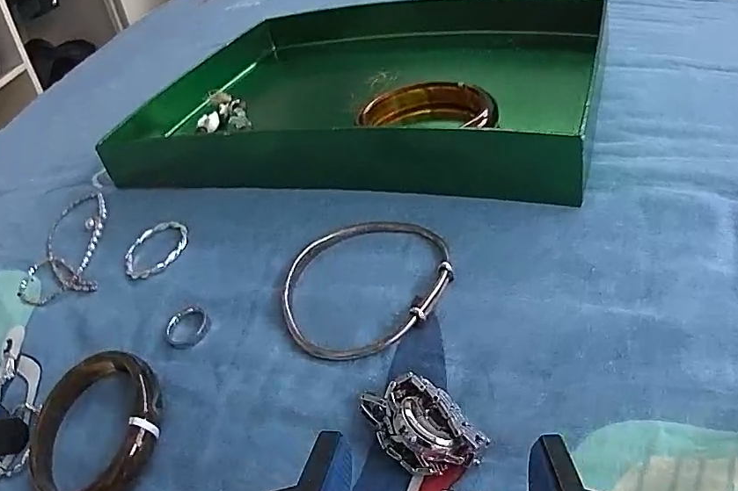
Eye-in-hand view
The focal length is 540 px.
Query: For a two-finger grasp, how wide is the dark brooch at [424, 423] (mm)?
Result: Approximately 32 mm.
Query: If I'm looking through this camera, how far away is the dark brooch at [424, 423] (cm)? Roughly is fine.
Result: Approximately 16 cm.
